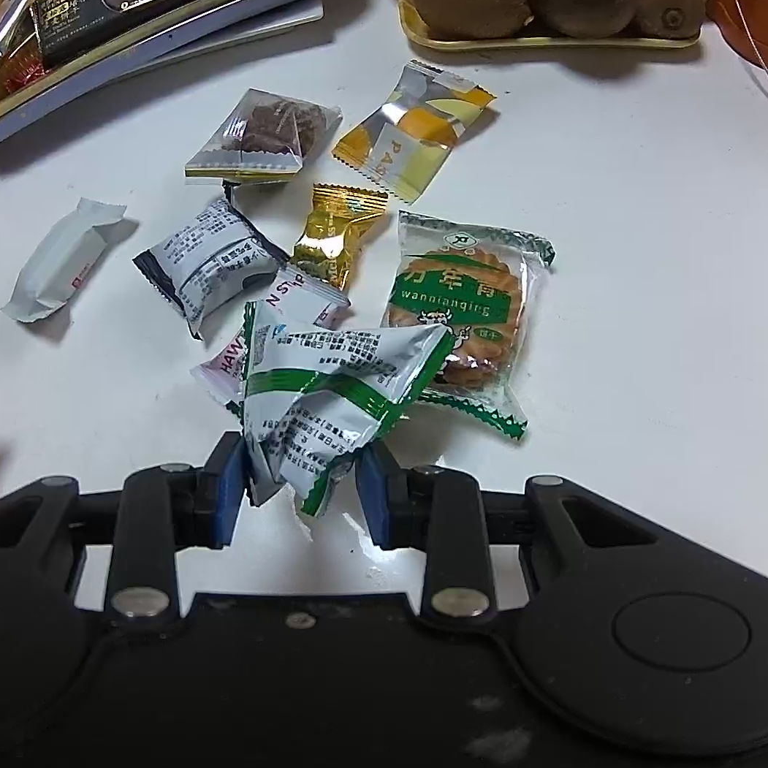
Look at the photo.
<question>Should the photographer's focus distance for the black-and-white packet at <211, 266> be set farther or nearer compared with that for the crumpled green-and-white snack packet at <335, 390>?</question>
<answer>Farther</answer>
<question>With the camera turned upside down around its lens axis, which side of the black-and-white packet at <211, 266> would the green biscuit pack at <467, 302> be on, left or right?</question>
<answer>Left</answer>
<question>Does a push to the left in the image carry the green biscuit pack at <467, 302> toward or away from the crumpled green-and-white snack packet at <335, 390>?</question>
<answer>Toward</answer>
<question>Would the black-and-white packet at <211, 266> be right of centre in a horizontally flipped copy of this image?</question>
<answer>Yes</answer>
